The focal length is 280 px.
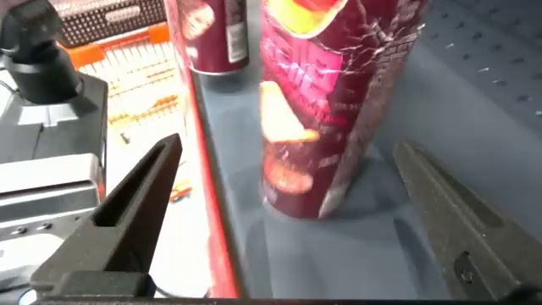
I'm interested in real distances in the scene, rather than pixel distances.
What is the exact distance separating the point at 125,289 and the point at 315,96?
10.6 centimetres

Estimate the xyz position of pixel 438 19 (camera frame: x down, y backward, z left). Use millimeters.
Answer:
(-160, -333, -206)

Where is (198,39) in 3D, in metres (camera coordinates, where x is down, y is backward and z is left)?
(-0.107, -0.264, 0.066)

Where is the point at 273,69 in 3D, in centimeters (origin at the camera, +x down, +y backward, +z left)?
(-4.2, -14.3, -0.3)

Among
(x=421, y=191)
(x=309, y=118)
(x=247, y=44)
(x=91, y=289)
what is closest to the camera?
(x=91, y=289)

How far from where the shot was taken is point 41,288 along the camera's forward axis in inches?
2.46

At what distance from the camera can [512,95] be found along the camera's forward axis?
10.91 inches

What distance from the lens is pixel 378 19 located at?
0.102 meters

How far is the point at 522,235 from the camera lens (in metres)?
0.075

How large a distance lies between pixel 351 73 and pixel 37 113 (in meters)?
0.531

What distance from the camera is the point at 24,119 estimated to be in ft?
1.447

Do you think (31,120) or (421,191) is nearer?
(421,191)

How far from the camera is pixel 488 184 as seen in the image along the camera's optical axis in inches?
9.27

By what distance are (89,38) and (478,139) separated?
0.752m

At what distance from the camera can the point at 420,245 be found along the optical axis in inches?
8.08

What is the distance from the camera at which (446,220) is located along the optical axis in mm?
89

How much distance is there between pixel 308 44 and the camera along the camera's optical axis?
0.385 feet

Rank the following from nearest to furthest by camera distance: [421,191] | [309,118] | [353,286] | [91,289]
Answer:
[91,289]
[421,191]
[309,118]
[353,286]

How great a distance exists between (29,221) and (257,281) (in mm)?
354

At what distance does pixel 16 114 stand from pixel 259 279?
0.495 metres

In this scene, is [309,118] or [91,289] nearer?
[91,289]

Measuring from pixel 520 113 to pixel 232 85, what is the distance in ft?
0.981

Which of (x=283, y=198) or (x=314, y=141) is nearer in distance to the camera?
(x=314, y=141)
